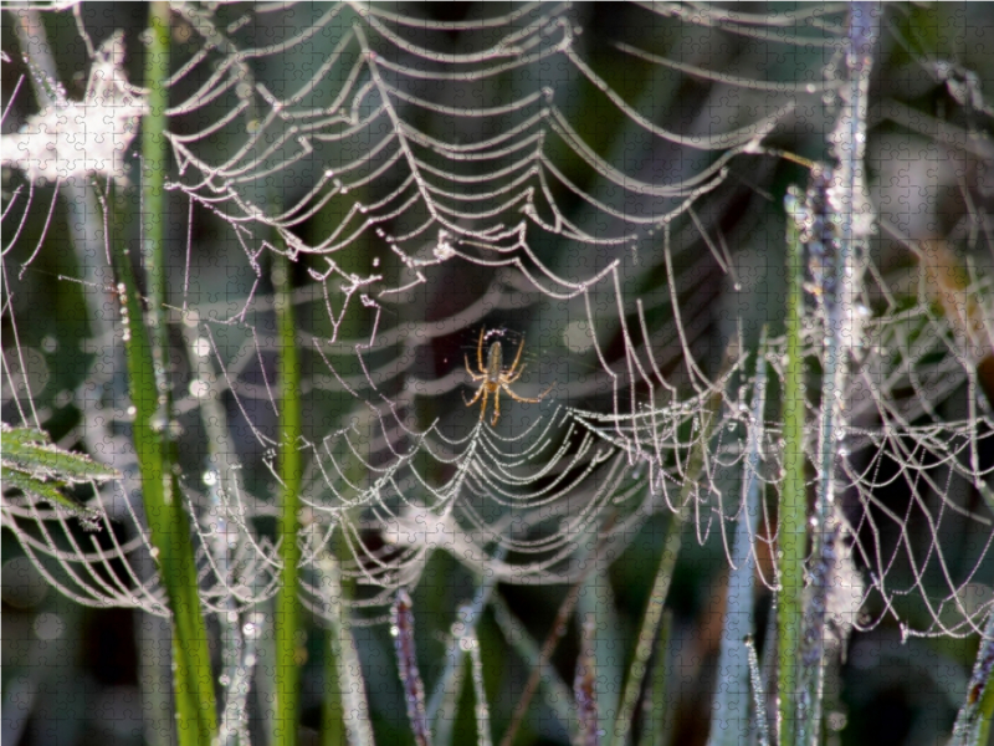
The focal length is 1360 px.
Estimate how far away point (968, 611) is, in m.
0.207
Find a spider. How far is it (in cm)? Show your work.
Pixel: (497, 378)
Edge pixels: (480, 330), (500, 415)
Span in pixels = √((500 − 480)² + (415 − 330)²) = 87 px
True span ≈ 1.4 cm
Depth = focal length × true span ÷ span in pixels = 1360 × 1.4 ÷ 87 = 21.9 cm
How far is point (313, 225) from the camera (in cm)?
21.3
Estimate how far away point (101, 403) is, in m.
0.217
